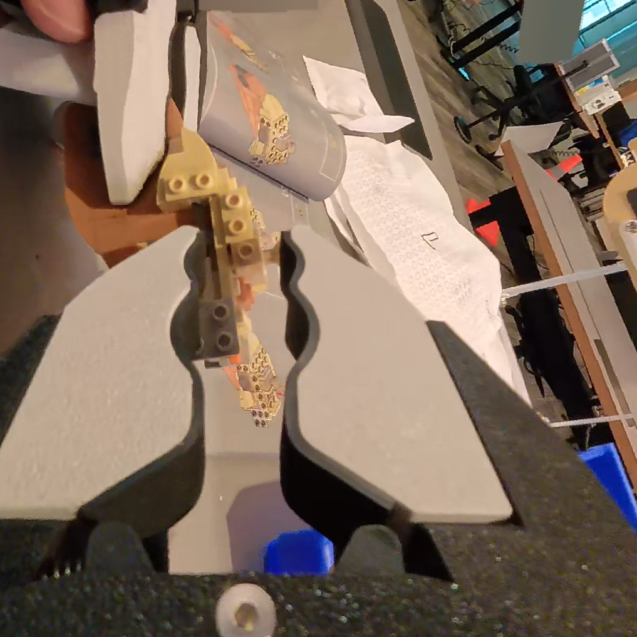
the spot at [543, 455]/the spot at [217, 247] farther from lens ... the spot at [217, 247]
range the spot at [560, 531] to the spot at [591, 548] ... 0.003 meters
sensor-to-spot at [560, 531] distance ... 0.070 meters
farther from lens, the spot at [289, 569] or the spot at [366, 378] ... the spot at [289, 569]
